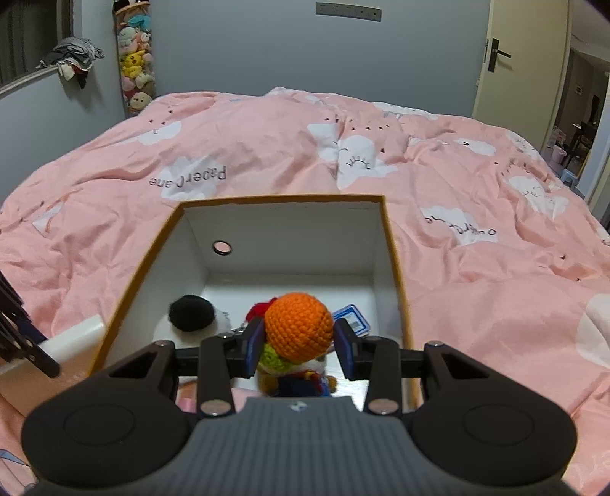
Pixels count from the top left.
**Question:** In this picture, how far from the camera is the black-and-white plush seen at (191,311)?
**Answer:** about 209 millimetres

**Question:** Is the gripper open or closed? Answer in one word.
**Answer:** Open

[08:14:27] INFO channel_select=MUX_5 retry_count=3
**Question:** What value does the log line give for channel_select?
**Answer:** The log line gives channel_select as MUX_5.

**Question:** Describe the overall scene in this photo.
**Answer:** A black gripper reaches over a white box with brown edges that sits on a bed and holds several small items. The bed has a pink cover printed with white clouds and lettering. Behind it are a grey-blue wall, a hanging column of soft toys and a partly open door.

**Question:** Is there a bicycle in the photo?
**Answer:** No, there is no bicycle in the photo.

